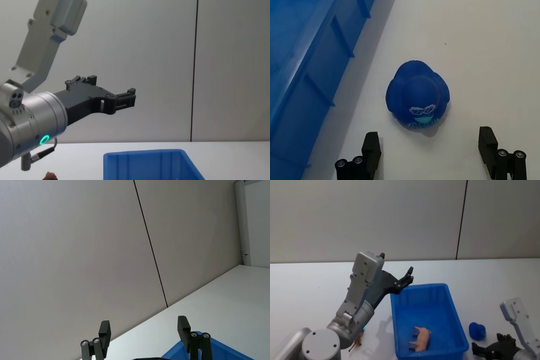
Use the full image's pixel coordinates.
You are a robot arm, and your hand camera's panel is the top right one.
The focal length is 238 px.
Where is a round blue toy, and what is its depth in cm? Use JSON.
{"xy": [417, 93], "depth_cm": 15.1}
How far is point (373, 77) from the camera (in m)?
0.204
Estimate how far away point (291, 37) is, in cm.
21.9
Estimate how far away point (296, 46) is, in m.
0.132
